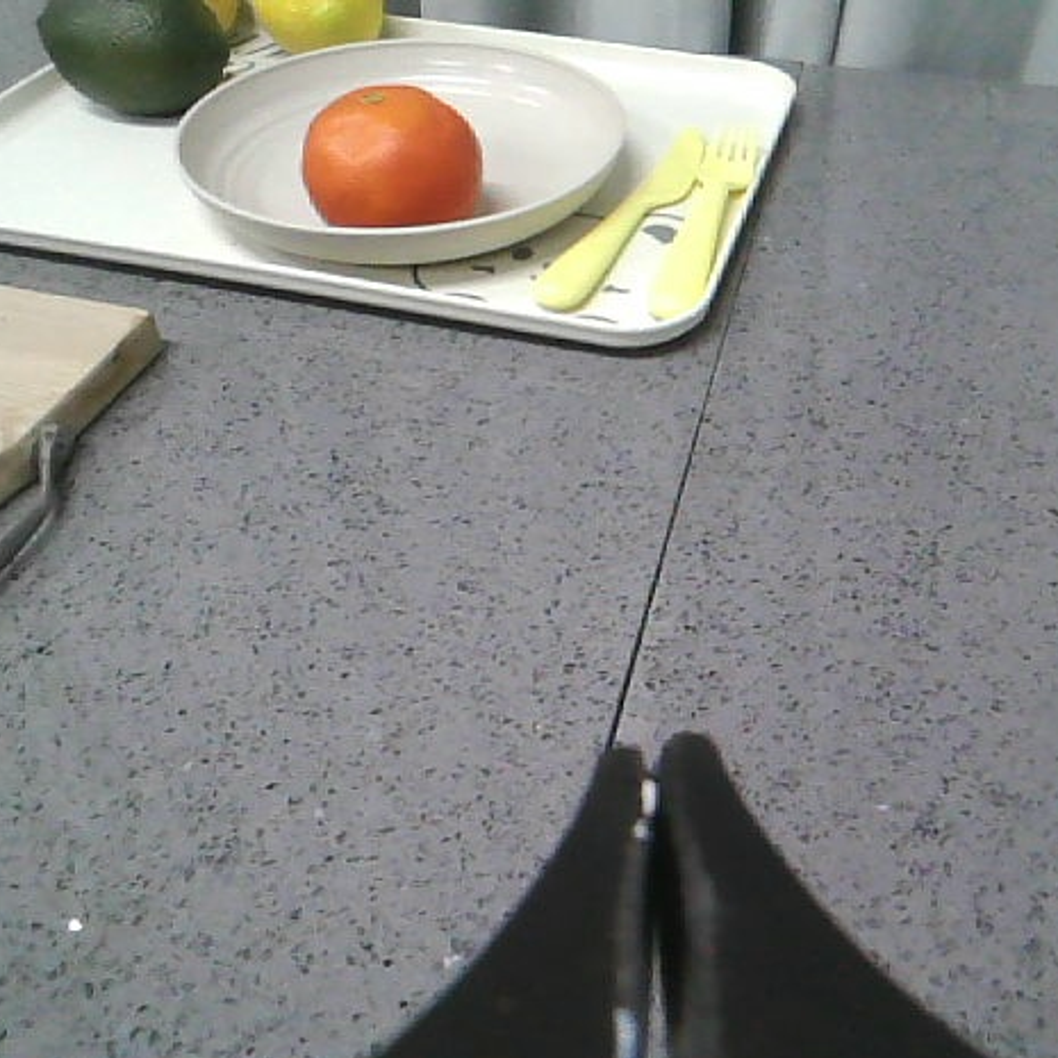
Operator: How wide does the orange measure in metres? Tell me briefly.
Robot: The orange: about 0.070 metres.
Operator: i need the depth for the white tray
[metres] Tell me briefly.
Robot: Close to 0.532 metres.
